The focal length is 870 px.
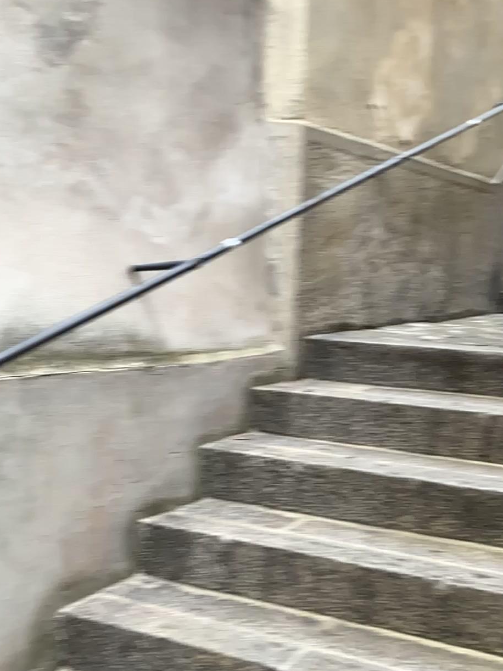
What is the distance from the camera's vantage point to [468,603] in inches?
78.8

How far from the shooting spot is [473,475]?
2.40m

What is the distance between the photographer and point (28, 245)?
2307 millimetres

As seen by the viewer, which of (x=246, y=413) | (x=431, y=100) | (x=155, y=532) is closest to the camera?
(x=155, y=532)

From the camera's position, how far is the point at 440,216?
4584 millimetres

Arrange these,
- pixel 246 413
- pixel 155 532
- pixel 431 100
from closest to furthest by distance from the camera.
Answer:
1. pixel 155 532
2. pixel 246 413
3. pixel 431 100

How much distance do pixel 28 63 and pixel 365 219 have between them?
5.95 ft

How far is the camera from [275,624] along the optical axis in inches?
84.8

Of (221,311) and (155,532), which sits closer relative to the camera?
(155,532)

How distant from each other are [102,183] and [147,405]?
0.66 m

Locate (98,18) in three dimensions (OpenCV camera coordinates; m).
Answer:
(-0.44, -0.91, 2.59)

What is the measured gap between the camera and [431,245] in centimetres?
450

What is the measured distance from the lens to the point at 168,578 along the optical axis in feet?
7.91

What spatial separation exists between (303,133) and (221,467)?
1359 mm

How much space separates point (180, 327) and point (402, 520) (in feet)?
3.08

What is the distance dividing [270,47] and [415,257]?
153 cm

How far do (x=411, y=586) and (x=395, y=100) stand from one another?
2607 mm

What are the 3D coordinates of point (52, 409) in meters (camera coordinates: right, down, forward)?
(-0.51, 0.19, 2.28)

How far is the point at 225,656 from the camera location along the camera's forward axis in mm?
1994

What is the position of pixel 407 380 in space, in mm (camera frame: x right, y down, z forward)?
(526, 153, 2930)

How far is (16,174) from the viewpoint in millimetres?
2295
